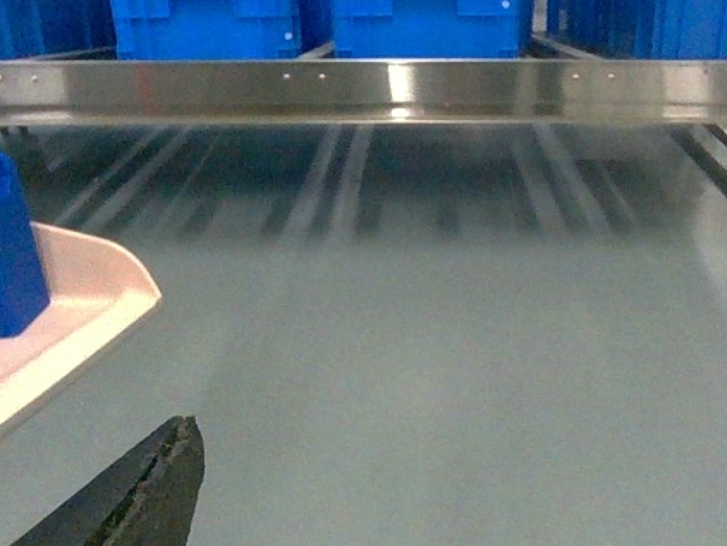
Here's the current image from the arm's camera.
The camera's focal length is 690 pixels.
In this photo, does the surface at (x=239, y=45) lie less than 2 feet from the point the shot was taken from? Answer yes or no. no
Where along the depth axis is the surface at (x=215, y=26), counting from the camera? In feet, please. 4.0 feet or so.
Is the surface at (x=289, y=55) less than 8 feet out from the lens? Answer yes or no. yes
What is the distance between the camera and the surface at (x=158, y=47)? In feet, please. Approximately 4.1 feet.
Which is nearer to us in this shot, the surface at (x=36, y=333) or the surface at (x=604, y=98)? The surface at (x=36, y=333) is the nearer one.
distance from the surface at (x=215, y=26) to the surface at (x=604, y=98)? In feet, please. I get 2.2 feet.
